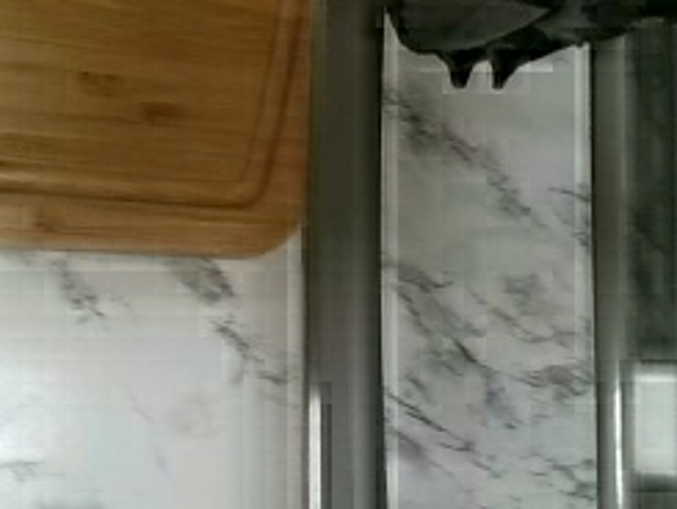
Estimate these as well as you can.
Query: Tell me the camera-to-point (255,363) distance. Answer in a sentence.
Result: From the lens, point (255,363) is about 294 mm away.
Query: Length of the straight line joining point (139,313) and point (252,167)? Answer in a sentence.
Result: Point (252,167) lies at a distance from point (139,313) of about 61 mm.
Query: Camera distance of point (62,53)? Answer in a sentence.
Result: The camera sees point (62,53) at a depth of 262 mm.
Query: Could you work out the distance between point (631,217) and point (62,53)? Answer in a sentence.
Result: The Euclidean distance from point (631,217) to point (62,53) measures 218 mm.
